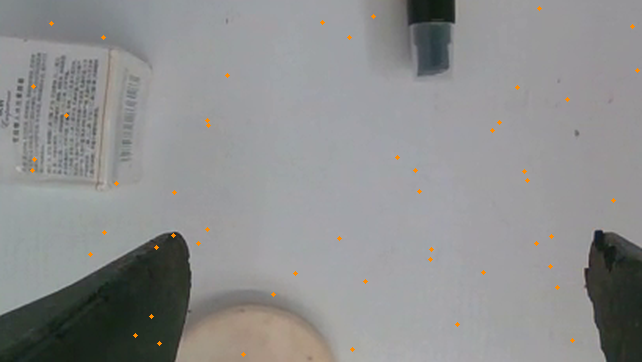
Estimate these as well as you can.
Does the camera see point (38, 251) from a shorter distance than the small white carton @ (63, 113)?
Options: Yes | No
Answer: No
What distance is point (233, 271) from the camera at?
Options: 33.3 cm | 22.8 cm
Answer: 33.3 cm
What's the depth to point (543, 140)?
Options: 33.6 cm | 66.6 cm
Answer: 33.6 cm
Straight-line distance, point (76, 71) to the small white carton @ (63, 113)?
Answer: 1.7 cm
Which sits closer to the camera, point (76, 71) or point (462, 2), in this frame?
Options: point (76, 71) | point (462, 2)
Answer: point (76, 71)
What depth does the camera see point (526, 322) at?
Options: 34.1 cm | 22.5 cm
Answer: 34.1 cm
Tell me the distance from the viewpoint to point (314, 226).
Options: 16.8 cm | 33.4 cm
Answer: 33.4 cm
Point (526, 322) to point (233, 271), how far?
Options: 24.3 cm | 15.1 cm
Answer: 15.1 cm
